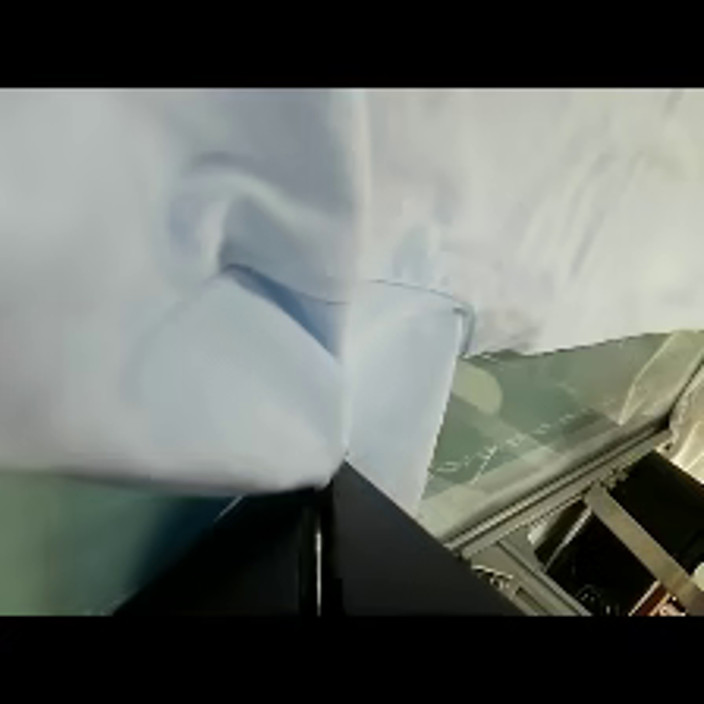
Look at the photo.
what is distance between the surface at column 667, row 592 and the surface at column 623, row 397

7.2 in.

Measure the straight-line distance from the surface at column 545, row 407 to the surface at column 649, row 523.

11.0 in.

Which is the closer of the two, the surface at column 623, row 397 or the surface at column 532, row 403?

The surface at column 532, row 403.

